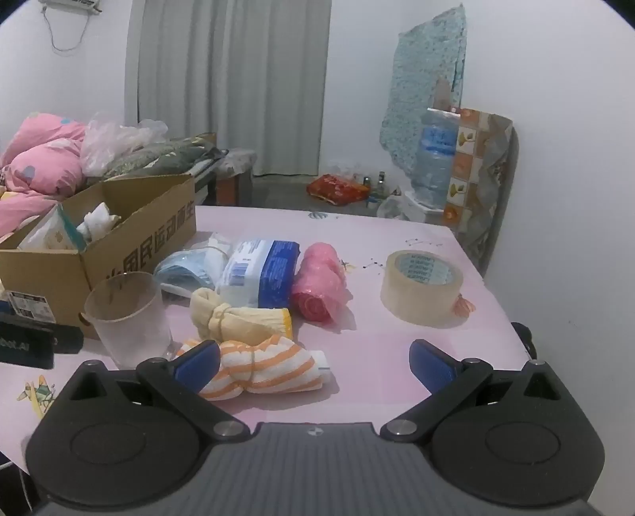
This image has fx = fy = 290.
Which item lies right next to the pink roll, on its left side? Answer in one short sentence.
A blue and white plastic packet lies just left of the pink roll.
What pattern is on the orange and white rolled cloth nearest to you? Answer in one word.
Striped
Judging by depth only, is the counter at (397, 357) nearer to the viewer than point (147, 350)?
no
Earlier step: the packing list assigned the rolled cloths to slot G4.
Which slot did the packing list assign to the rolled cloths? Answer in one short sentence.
The rolled cloths were assigned to slot G4.
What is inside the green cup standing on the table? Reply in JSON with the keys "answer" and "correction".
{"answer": null, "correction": "The cup on the table is not green; it is clear and translucent, and it looks empty."}
